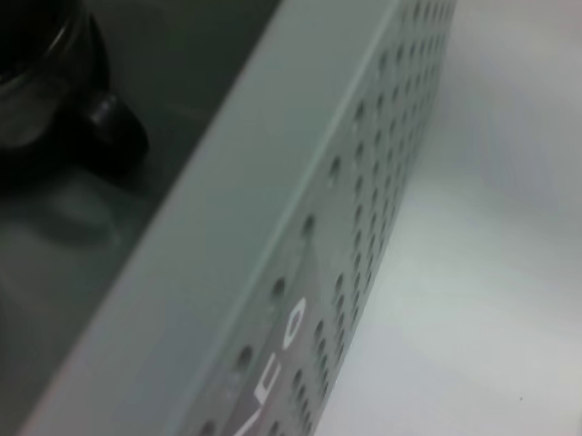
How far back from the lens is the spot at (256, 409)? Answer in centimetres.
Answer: I'd say 11.1 centimetres.
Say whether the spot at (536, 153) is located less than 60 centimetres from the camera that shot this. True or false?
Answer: True
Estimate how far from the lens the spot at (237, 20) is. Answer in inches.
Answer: Around 10.8 inches.
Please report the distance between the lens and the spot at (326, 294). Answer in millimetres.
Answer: I'd say 136 millimetres.
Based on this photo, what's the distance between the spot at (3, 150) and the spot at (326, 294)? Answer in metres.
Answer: Roughly 0.128 metres in a straight line.
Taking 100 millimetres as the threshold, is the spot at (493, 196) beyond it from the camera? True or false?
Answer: True
